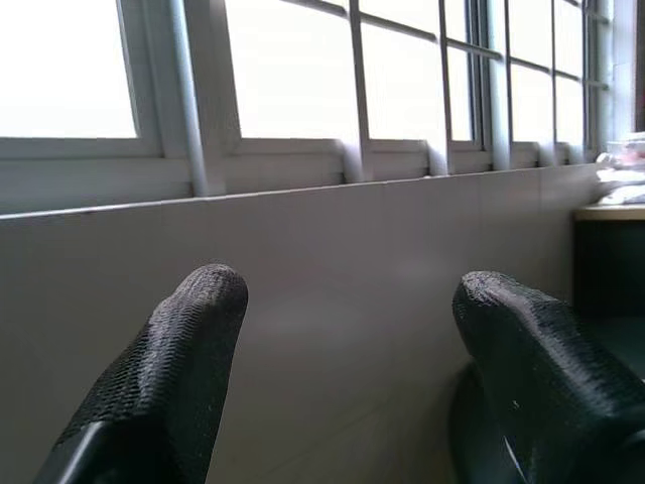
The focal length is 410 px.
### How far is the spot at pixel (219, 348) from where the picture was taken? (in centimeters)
8.2 cm

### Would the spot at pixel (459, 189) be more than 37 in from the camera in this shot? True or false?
False

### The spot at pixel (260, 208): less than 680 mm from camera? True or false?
True

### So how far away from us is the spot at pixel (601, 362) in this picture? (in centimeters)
6.1 cm

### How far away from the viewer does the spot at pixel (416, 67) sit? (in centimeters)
59.4 cm

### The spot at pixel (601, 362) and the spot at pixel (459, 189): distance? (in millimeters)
460 mm

